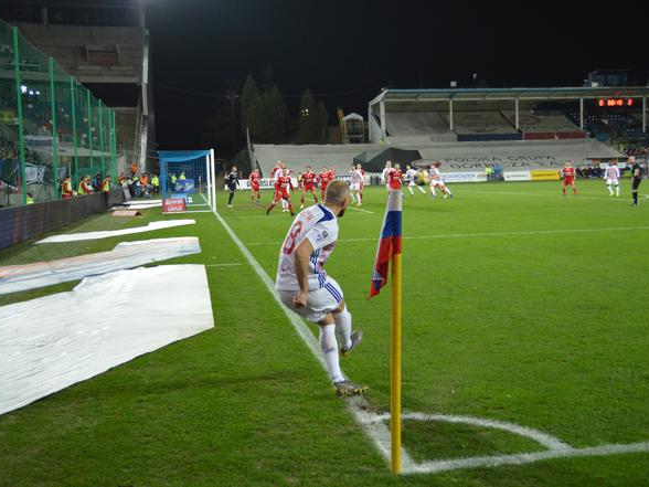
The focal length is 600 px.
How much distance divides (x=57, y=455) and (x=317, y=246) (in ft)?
7.18

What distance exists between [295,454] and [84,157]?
26.3 m

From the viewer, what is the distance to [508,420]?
4169 millimetres

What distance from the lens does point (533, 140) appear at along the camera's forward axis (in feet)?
218

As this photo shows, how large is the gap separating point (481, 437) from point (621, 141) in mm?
72476

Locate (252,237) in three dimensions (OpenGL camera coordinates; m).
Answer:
(-1.88, 0.14, -15.74)

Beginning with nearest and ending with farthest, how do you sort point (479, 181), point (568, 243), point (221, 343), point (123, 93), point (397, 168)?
point (221, 343) < point (568, 243) < point (397, 168) < point (479, 181) < point (123, 93)

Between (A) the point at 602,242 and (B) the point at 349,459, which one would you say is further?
(A) the point at 602,242

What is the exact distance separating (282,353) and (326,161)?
57.3 meters

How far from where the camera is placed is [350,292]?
858 cm

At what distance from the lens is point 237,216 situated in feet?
75.1

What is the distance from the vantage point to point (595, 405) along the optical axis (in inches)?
172

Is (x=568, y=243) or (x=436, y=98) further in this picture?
(x=436, y=98)

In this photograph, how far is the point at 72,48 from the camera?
194ft

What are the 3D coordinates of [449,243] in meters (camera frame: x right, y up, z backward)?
(2.80, 0.00, -13.53)

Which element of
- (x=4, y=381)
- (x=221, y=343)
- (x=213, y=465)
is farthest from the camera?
(x=221, y=343)

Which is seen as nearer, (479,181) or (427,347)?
(427,347)

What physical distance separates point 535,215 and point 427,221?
12.1 feet

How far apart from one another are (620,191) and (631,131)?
145ft

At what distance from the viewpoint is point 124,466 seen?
143 inches

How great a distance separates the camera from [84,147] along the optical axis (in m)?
26.9

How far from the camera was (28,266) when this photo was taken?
11.8 meters

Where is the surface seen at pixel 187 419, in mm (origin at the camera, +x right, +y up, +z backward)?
(-984, -1256, -4321)
